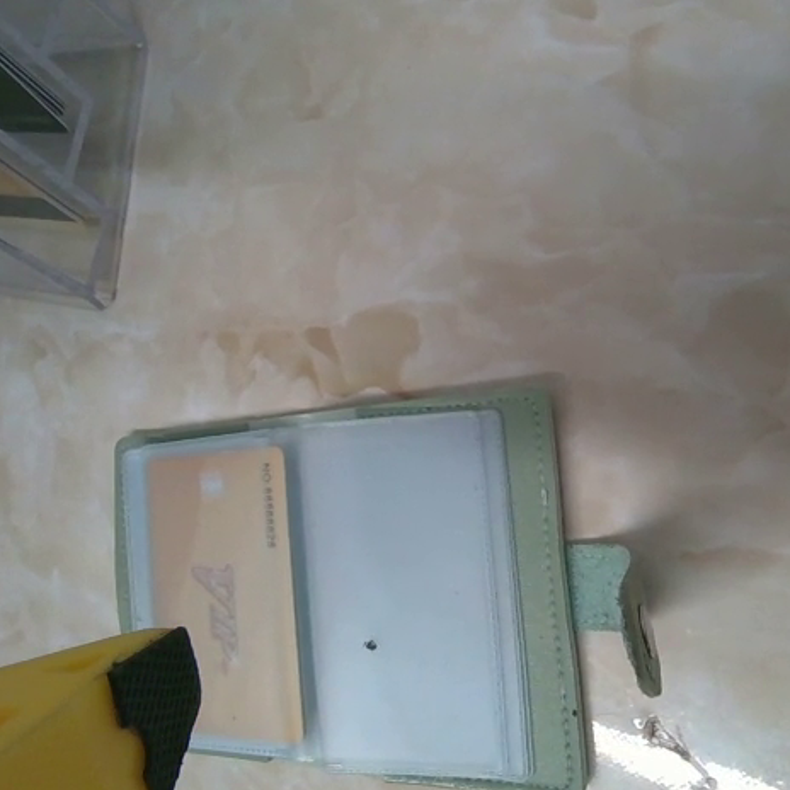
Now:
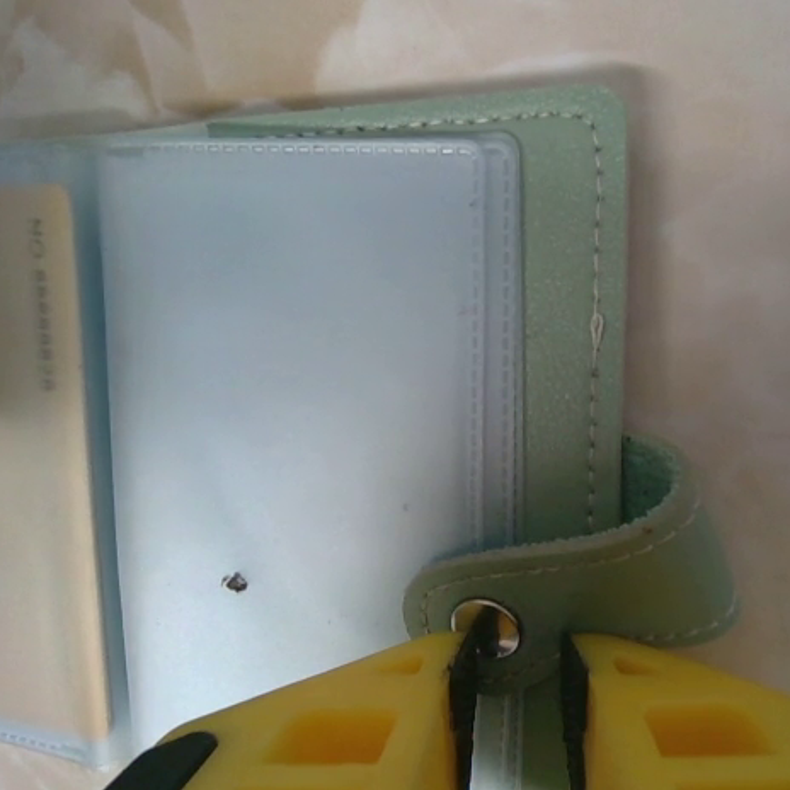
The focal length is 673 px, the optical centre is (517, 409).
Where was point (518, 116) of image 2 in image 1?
[499, 399]
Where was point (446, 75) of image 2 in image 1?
[461, 374]
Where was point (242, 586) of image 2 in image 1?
[374, 647]
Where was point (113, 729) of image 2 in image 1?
[305, 736]
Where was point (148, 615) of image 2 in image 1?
[320, 665]
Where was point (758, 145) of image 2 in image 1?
[606, 400]
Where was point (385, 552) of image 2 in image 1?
[444, 618]
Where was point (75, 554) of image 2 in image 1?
[281, 632]
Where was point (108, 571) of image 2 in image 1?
[298, 641]
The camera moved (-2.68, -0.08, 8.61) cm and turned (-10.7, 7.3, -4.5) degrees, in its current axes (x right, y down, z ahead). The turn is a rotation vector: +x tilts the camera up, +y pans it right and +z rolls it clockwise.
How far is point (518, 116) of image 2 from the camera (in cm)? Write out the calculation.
Same point in image 1: (499, 399)
Lens distortion: small
Corrected for the turn = (499, 399) rotated by (10.7, -7.3, 4.5) degrees = (417, 266)
Disparity in y = 266 − 116 = 150 px
Pixels from centre = 266 − 409 = -143 px
Depth = (focal length × move down − pixels from centre × move ahead) ÷ disparity = (673 × (-0.08) − (-143) × 8.61) ÷ 150 = (-53.84 − (-1231.23)) ÷ 150 = 1177.39 ÷ 150 = 7.8 cm
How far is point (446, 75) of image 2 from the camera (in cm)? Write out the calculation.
Same point in image 1: (461, 374)
Lens distortion: small
Corrected for the turn = (461, 374) rotated by (10.7, -7.3, 4.5) degrees = (378, 235)
Disparity in y = 235 − 75 = 160 px
Pixels from centre = 235 − 409 = -174 px
Depth = (focal length × move down − pixels from centre × move ahead) ÷ disparity = (673 × (-0.08) − (-174) × 8.61) ÷ 160 = (-53.84 − (-1498.14)) ÷ 160 = 1444.3 ÷ 160 = 9.0 cm
